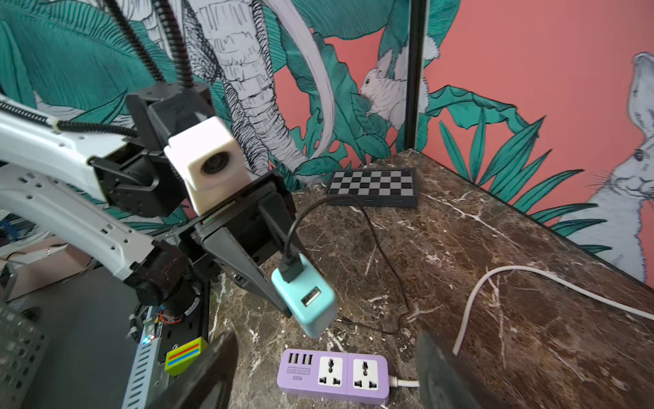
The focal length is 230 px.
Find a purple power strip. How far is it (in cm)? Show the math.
Pixel: (300, 378)
Edge pixels: (278, 372), (388, 380)
Size in pixels = √((388 - 278)² + (380 - 372)²) = 110 px
Actual size ≈ 15.7 cm
Distance = focal length · actual size / size in pixels = 230 · 15.7 / 110 = 32.8 cm
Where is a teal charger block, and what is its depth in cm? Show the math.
Pixel: (307, 294)
Edge pixels: (289, 308), (327, 283)
Size in pixels = √((327 - 289)² + (308 - 283)²) = 45 px
Actual size ≈ 2.4 cm
Distance = focal length · actual size / size in pixels = 230 · 2.4 / 45 = 12.3 cm
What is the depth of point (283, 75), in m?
0.596
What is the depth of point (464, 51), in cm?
55.5
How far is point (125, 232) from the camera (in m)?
0.379
